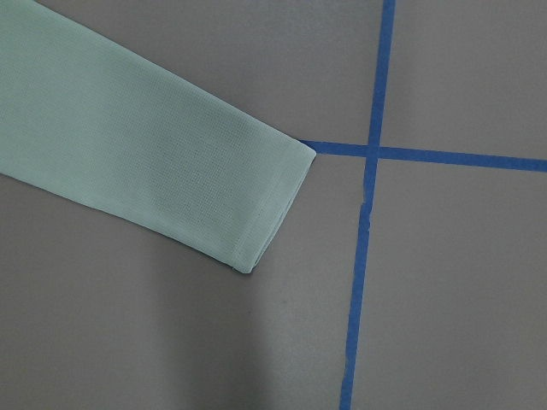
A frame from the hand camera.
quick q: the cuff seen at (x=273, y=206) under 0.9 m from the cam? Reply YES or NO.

YES.

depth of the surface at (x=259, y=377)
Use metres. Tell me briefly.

0.361 m, roughly.

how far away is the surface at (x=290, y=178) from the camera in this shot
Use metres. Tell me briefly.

0.339 m from the camera.

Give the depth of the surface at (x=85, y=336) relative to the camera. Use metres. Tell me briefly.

Approximately 0.366 m.

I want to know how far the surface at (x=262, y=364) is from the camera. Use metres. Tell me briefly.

Approximately 0.360 m.

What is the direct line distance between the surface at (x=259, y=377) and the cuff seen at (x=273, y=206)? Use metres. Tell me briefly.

Approximately 0.159 m.

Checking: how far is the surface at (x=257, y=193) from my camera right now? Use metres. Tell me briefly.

That's 0.344 m.

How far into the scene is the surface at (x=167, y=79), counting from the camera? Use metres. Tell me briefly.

Roughly 0.339 m from the viewpoint.

